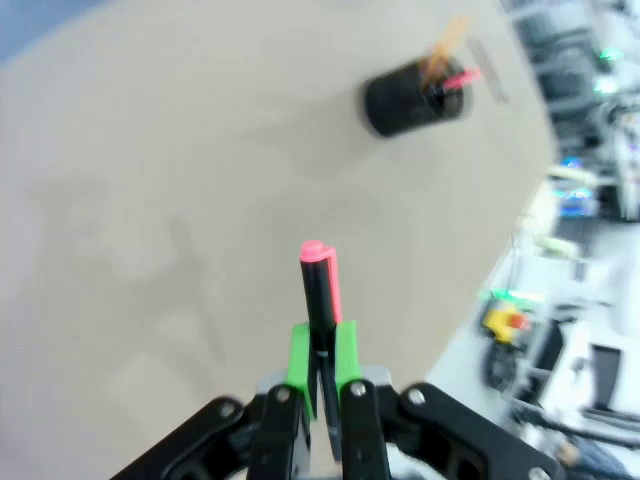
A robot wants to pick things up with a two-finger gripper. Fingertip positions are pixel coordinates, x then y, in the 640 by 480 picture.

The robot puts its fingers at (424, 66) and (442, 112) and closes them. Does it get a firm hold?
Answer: No

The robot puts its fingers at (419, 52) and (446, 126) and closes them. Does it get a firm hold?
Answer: Yes

